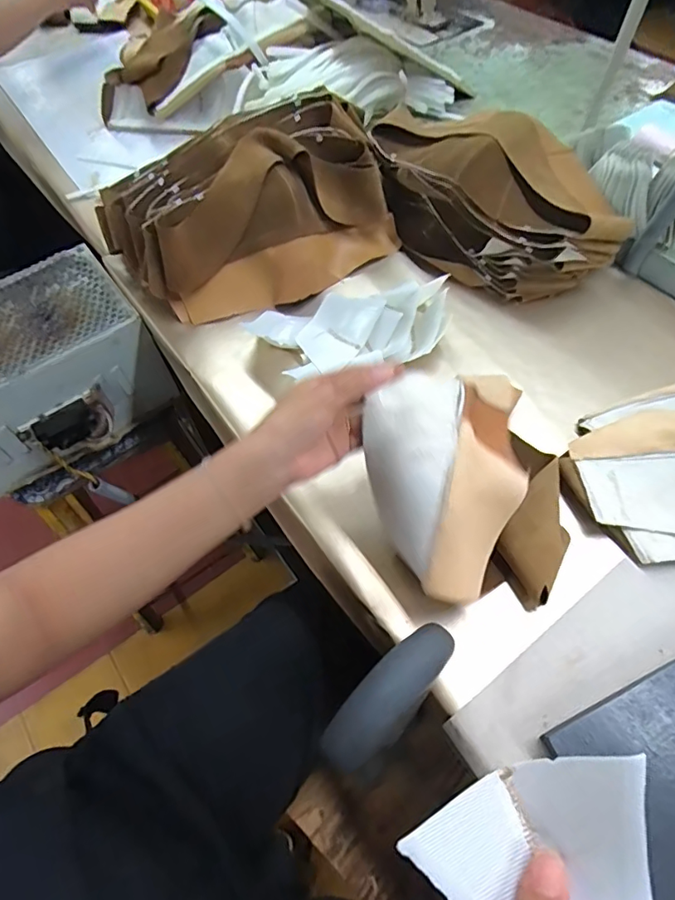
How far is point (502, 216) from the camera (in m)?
0.57
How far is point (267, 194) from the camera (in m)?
0.58
